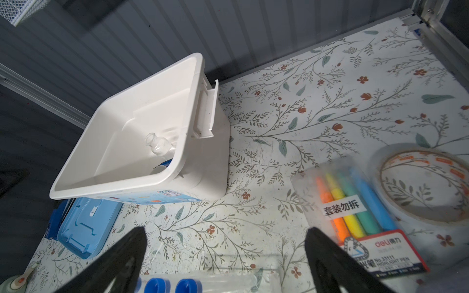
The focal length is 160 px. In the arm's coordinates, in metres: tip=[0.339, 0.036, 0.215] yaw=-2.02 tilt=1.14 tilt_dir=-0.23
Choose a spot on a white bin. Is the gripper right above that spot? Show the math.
White bin: at (170, 106)
Going straight down, the gripper lands at: (283, 256)
Offset right in the image ≈ -0.189 m
Offset up in the image ≈ 0.286 m
Image right, in the arm's axes = (cos(yaw), sin(yaw)) = (cos(-2.02), sin(-2.02)) = (-0.434, -0.901)
Image up, in the arm's axes = (-sin(yaw), cos(yaw)) = (0.901, -0.434)
Move = offset right × image right + offset up × image up = -0.189 × (-0.434, -0.901) + 0.286 × (0.901, -0.434) = (0.340, 0.046) m
Goal = tip + move = (0.339, 0.036) + (0.340, 0.046) = (0.679, 0.082) m
Length of the move = √(0.340² + 0.046²) = 0.343 m
Lined up (within 0.02 m)? 0.343 ≥ 0.02, so no
